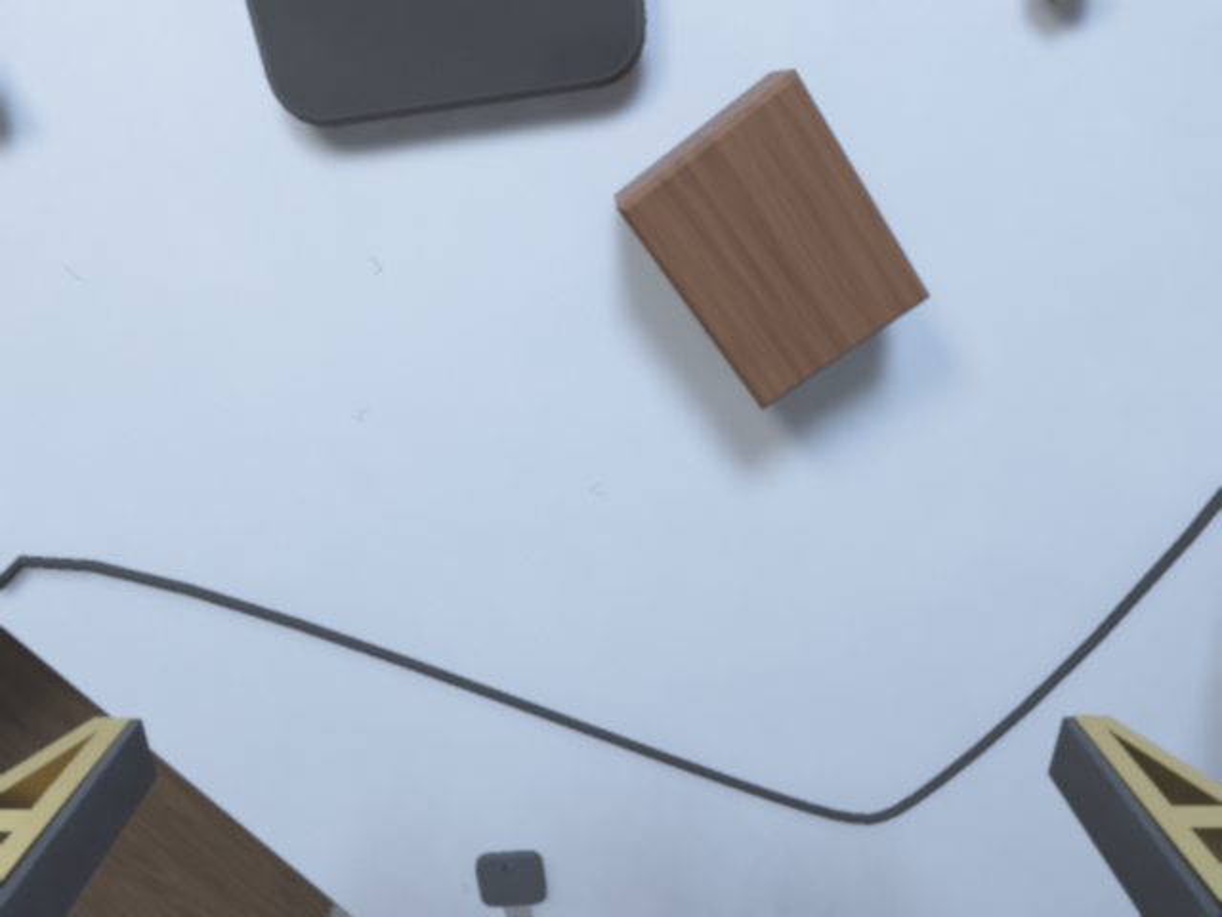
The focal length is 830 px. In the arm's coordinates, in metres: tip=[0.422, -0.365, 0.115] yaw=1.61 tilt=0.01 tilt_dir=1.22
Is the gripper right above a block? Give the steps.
Block: pixel (772, 237)
Going straight down, the gripper lands at: (600, 401)
Offset right in the picture ≈ 0.033 m
Offset up in the picture ≈ 0.043 m
Picture right, in the arm's axes = (cos(yaw), sin(yaw)) = (cos(1.61), sin(1.61)) = (-0.039, 0.999)
Picture up, in the arm's axes = (-sin(yaw), cos(yaw)) = (-0.999, -0.039)
Move = offset right × picture right + offset up × picture up = 0.033 × (-0.039, 0.999) + 0.043 × (-0.999, -0.039) = (-0.044, 0.031) m
Target = tip + move = (0.422, -0.365) + (-0.044, 0.031) = (0.378, -0.334) m
Length of the move = √((-0.044)² + 0.031²) = 0.054 m
Lined up (within 0.02 m)? 0.054 ≥ 0.02, so no
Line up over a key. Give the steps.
Key: pixel (512, 881)
Going straight down, the gripper lands at: (600, 401)
Offset right in the picture ≈ -0.028 m
Offset up in the picture ≈ -0.158 m
Picture right, in the arm's axes = (cos(yaw), sin(yaw)) = (cos(1.61), sin(1.61)) = (-0.039, 0.999)
Picture up, in the arm's axes = (-sin(yaw), cos(yaw)) = (-0.999, -0.039)
Move = offset right × picture right + offset up × picture up = -0.028 × (-0.039, 0.999) + (-0.158) × (-0.999, -0.039) = (0.159, -0.022) m
Target = tip + move = (0.422, -0.365) + (0.159, -0.022) = (0.581, -0.387) m
Length of the move = √(0.159² + (-0.022)²) = 0.161 m
Lined up before moving (within 0.02 m)? 0.161 ≥ 0.02, so no
